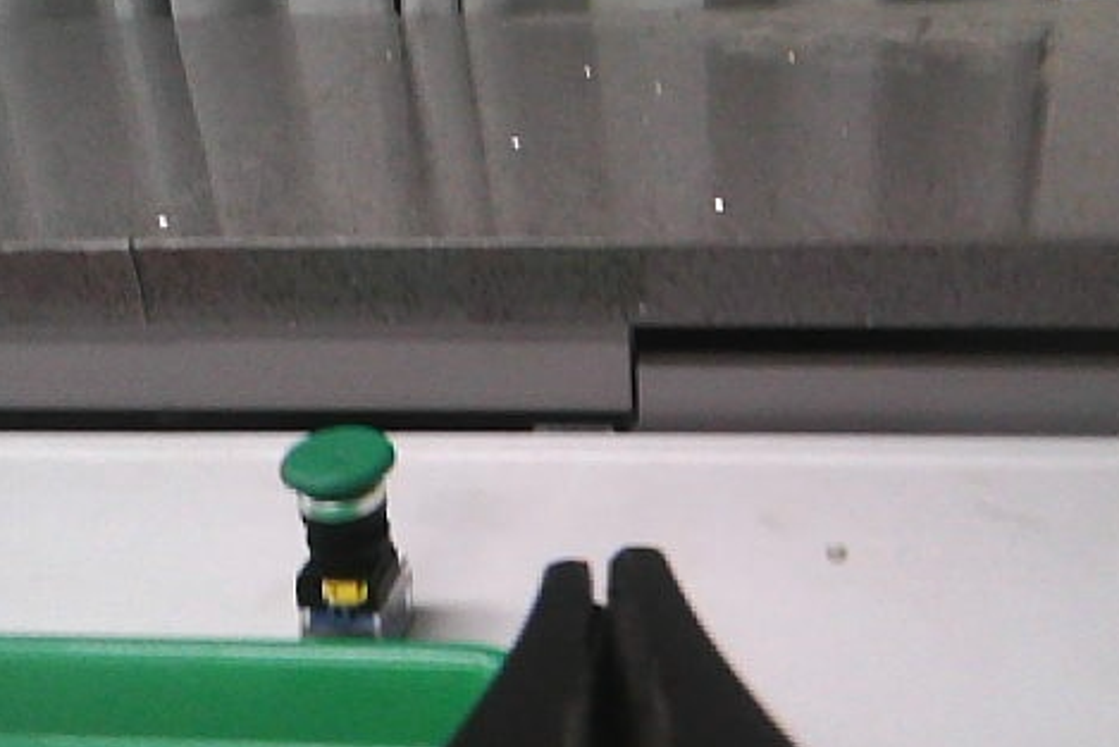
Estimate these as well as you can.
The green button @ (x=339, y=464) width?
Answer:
Approx. 3.5 cm.
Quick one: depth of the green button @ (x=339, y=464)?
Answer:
Approx. 38.9 cm.
